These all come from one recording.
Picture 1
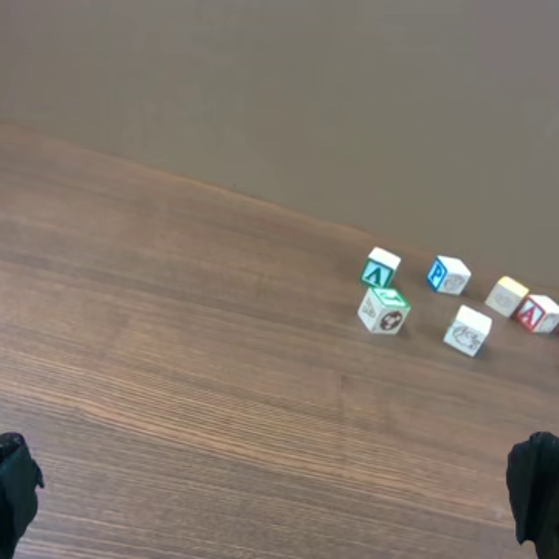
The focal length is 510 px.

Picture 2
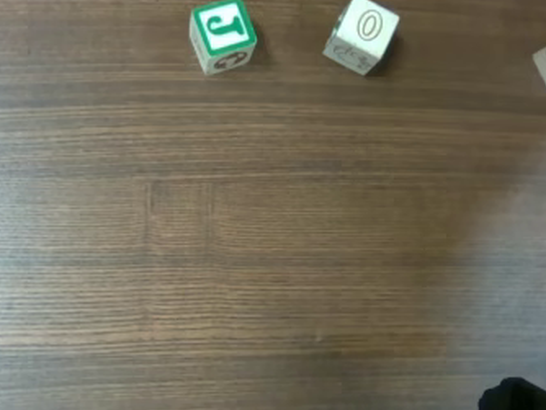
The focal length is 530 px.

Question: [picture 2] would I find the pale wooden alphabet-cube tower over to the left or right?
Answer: Right

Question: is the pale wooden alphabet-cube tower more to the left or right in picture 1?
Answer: Right

